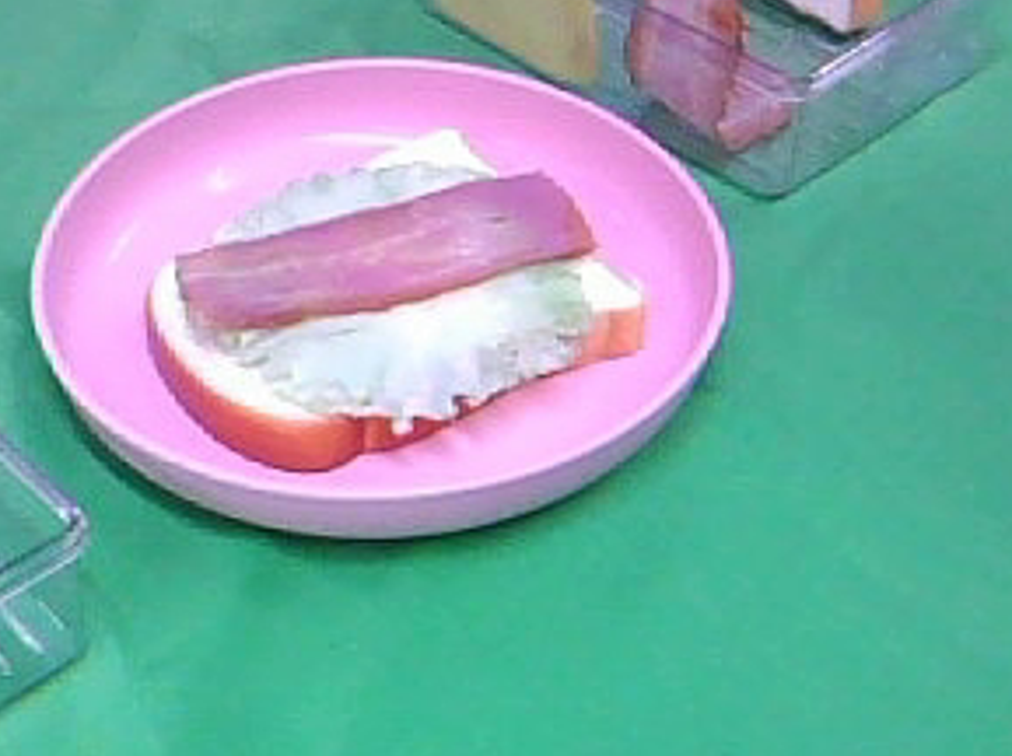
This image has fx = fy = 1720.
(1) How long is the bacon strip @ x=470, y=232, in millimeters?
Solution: Maybe 126 millimeters.
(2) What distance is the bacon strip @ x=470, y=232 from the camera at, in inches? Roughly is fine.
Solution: The bacon strip @ x=470, y=232 sits about 21 inches away.
